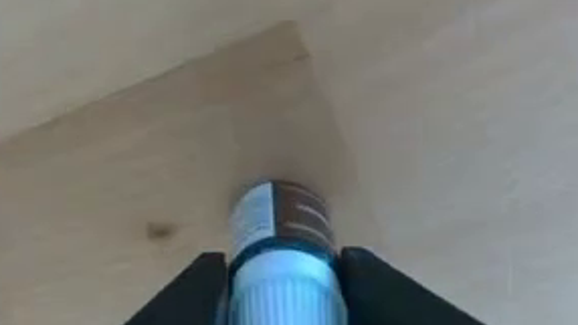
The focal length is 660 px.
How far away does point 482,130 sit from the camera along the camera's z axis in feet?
0.378

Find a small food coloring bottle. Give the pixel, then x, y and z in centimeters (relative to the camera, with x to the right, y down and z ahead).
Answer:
[279,249], at (-0.2, 1.3, 9.7)

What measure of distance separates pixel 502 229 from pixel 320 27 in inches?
1.98

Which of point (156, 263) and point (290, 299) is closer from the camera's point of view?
point (290, 299)

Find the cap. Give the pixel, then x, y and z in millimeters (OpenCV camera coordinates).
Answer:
[281, 323], at (-1, 21, 86)

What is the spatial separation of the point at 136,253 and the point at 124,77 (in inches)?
1.40

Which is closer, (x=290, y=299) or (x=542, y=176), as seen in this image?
(x=290, y=299)

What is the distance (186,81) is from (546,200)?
6.6 centimetres

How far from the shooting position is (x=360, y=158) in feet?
0.383

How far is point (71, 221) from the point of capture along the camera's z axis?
0.121m

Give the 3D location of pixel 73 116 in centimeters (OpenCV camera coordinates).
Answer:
(-3.8, -0.8, 11.2)

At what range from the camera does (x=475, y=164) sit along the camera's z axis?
0.118 meters

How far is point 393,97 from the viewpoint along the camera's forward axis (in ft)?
0.368

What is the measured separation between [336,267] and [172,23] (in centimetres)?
4.7

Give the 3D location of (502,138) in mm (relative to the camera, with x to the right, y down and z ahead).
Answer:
(35, -4, 116)

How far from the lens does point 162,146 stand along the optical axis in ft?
0.377

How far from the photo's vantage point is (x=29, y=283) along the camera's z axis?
127mm

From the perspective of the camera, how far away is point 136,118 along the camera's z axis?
11.2cm
